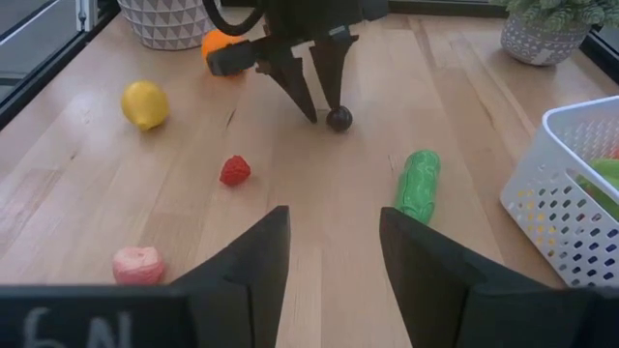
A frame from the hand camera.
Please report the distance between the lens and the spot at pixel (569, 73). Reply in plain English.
That's 41.9 cm.
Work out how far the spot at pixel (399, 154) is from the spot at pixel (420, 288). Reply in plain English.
Close to 24.8 cm.
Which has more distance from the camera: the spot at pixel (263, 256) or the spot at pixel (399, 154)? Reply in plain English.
The spot at pixel (399, 154), I'd say.
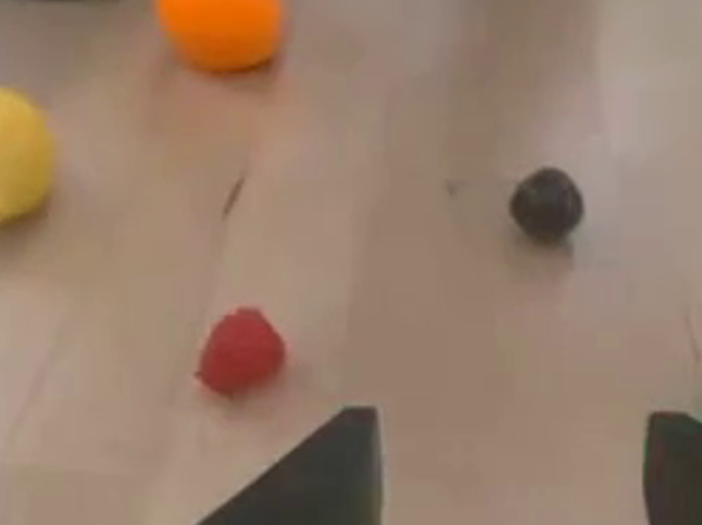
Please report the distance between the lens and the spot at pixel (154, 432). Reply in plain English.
That's 28.2 cm.
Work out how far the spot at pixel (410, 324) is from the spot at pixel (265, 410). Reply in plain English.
Close to 5.7 cm.
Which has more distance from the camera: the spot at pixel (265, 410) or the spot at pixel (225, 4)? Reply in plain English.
The spot at pixel (225, 4), I'd say.
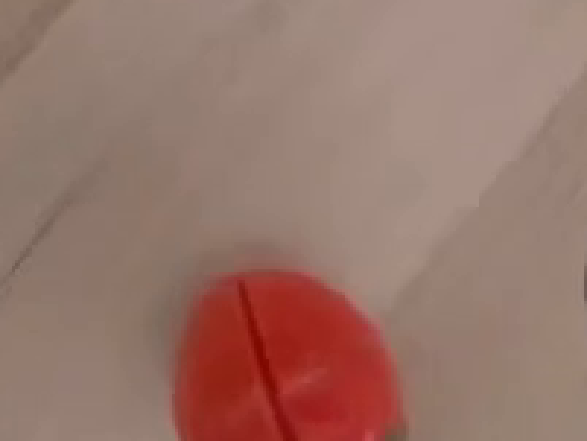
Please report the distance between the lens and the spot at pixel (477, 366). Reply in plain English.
That's 22.1 cm.
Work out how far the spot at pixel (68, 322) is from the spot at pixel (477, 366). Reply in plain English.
Close to 9.1 cm.
